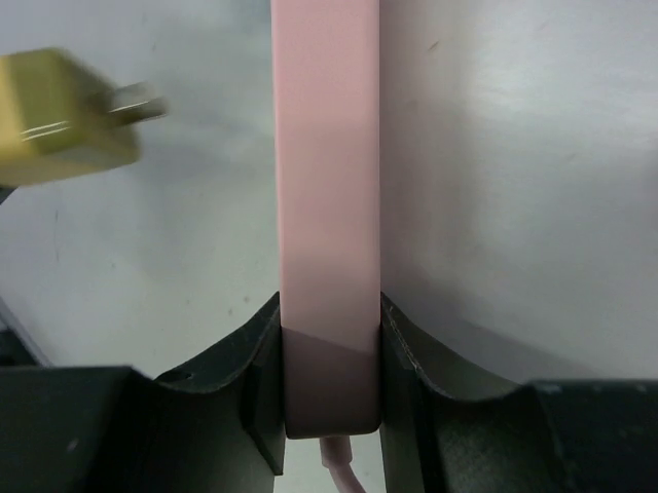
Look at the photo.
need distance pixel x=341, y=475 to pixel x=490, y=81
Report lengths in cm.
Going straight from pixel x=341, y=475 to pixel x=490, y=81 covers 12.5 cm.
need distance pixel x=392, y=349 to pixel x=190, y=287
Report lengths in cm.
Going straight from pixel x=392, y=349 to pixel x=190, y=287 covers 15.3 cm.
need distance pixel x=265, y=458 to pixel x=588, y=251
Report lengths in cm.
Going straight from pixel x=265, y=458 to pixel x=588, y=251 covers 9.9 cm.
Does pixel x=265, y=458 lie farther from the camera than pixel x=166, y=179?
no
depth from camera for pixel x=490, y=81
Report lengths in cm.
The photo places pixel x=490, y=81 at a depth of 11.8 cm.
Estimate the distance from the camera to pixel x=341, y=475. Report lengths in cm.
The distance between the lens and pixel x=341, y=475 is 12.1 cm.
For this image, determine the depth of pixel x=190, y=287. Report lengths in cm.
Relative to the camera, pixel x=190, y=287 sits at a depth of 21.9 cm.
